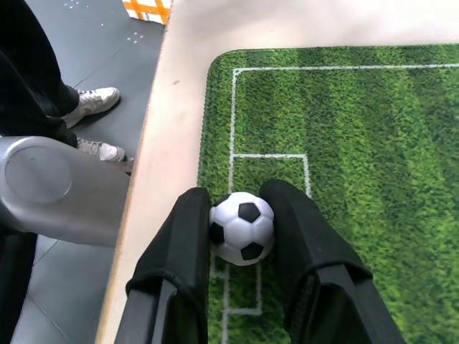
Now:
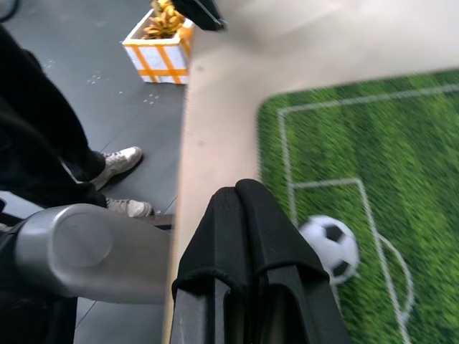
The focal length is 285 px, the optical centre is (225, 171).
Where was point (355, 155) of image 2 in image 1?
[305, 128]
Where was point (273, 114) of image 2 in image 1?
[227, 72]
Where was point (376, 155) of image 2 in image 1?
[326, 130]
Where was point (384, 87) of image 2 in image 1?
[349, 57]
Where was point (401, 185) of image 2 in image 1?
[346, 166]
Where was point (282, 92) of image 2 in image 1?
[241, 48]
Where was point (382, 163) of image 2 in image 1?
[331, 140]
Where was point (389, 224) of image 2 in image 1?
[326, 205]
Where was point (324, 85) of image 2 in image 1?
[289, 45]
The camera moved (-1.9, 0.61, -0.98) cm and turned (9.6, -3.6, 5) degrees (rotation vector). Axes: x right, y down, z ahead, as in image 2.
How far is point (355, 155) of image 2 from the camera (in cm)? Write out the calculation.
Same point in image 1: (305, 128)
Lens distortion: small
With the camera's turn undone = (305, 128) rotated by (-9.6, 3.6, -5) degrees = (321, 168)
Parallax in x = 321 - 355 = -34 px
Pixels from centre = 321 - 225 = 96 px
Depth = (focal length · move right - pixels from centre · move ahead) / parallax = (285 · (-1.9) - 96 · (-0.98)) / (-34) = (-541.5 - (-94.08)) / (-34) = -447.42 / (-34) = 13.2 cm
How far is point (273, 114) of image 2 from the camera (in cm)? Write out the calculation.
Same point in image 1: (227, 72)
Lens distortion: small
With the camera's turn undone = (227, 72) rotated by (-9.6, 3.6, -5) degrees = (238, 122)
Parallax in x = 238 - 273 = -35 px
Pixels from centre = 238 - 225 = 13 px
Depth = (focal length · move right - pixels from centre · move ahead) / parallax = (285 · (-1.9) - 13 · (-0.98)) / (-35) = (-541.5 - (-12.74)) / (-35) = -528.76 / (-35) = 15.1 cm
